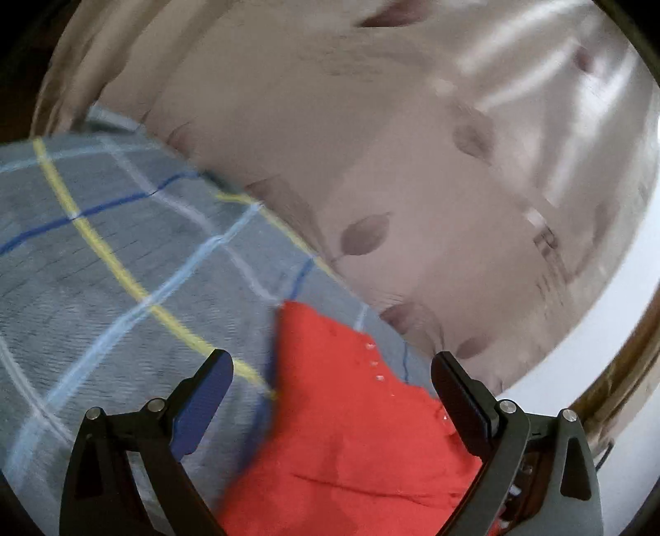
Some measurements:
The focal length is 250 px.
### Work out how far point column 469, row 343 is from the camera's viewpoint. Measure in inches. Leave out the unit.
16.0

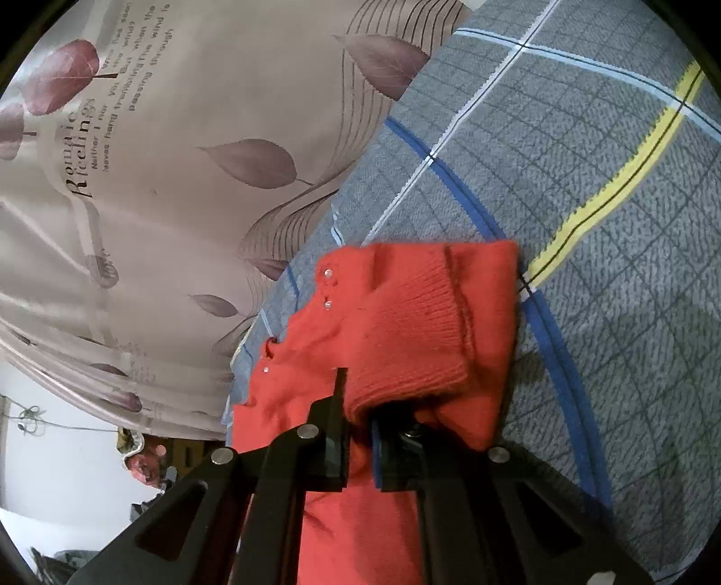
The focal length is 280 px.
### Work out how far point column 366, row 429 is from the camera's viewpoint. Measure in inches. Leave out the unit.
3.6

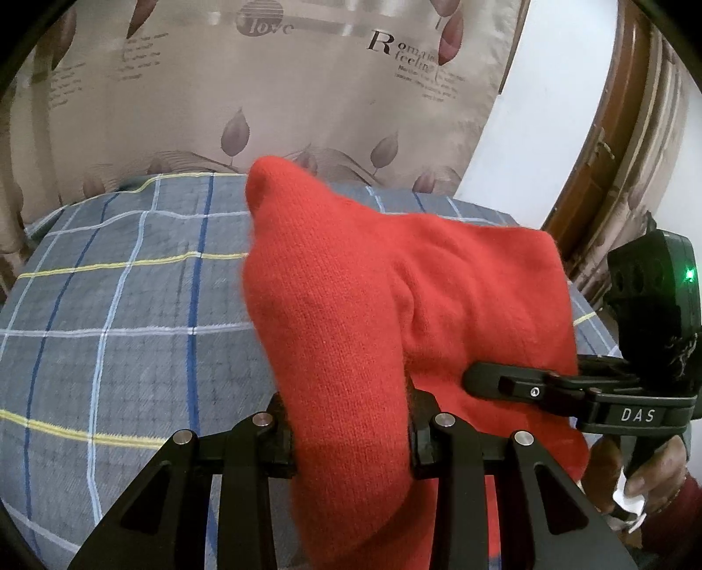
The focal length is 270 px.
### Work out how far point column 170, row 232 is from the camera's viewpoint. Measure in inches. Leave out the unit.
12.3

